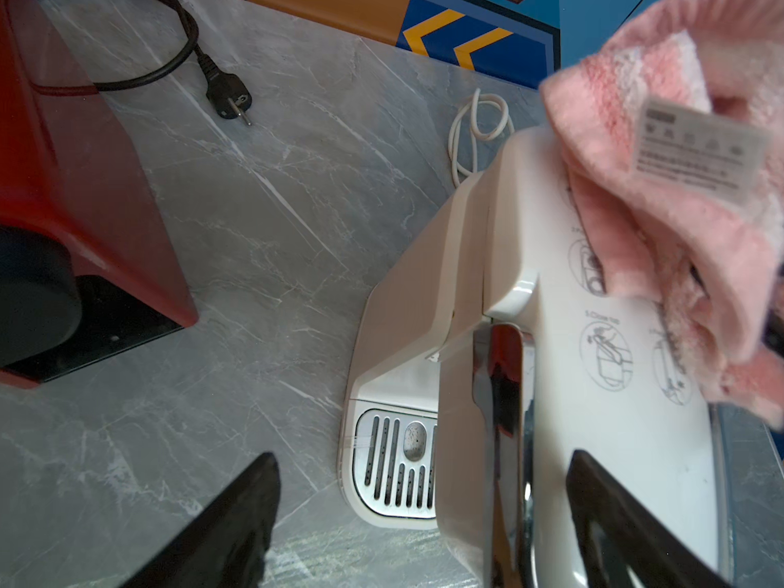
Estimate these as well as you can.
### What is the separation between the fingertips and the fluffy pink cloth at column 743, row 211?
11.7 centimetres

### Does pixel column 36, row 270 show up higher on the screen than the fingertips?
yes

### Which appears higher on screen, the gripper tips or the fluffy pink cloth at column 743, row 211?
the fluffy pink cloth at column 743, row 211

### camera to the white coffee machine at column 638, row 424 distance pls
11.3 centimetres

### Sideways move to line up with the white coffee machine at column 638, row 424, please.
7.0 centimetres right

